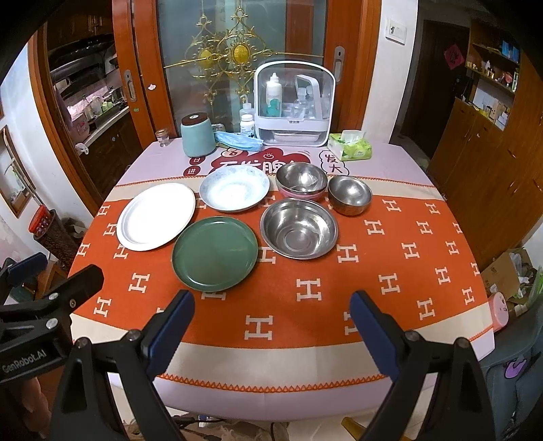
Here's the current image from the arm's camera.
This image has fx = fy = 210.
The surface at (263, 135) lies at roughly 655mm from the camera.
The depth of the surface at (174, 108) minus the depth of the surface at (264, 184) comes out to 159mm.
In this image, the depth of the surface at (324, 216) is roughly 423mm.
